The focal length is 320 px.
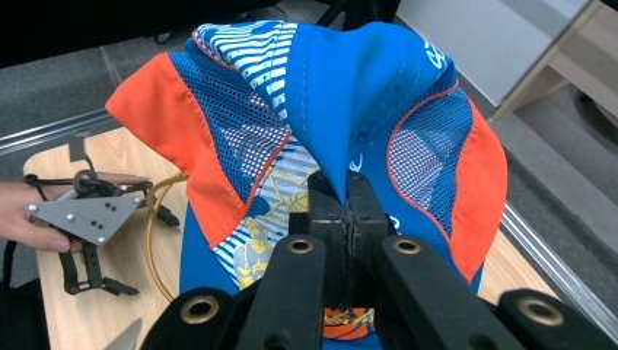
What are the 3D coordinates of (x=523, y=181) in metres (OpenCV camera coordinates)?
(0.894, 0.029, 1.305)

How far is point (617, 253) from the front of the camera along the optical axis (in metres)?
1.170

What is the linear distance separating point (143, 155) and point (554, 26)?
4.500 ft

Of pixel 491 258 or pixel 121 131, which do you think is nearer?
pixel 491 258

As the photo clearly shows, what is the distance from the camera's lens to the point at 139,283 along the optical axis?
39.8 cm

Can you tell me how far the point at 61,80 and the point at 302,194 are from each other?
1.632 metres

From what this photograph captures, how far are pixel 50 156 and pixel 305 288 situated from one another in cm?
57.4

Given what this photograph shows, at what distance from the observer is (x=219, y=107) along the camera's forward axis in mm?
132

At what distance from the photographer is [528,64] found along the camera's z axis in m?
1.235

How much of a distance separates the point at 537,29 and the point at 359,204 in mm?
1459

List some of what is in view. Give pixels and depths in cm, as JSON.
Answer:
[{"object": "cap", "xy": [327, 131], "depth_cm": 9.3}]

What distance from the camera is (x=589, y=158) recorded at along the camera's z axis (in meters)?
1.406

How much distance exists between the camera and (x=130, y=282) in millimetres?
398

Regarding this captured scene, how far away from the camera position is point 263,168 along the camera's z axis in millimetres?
132

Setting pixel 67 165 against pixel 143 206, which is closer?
pixel 143 206

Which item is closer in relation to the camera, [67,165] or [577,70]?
[67,165]

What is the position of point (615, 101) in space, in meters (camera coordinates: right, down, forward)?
(1.036, -0.247, 1.064)

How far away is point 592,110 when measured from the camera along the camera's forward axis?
5.188ft
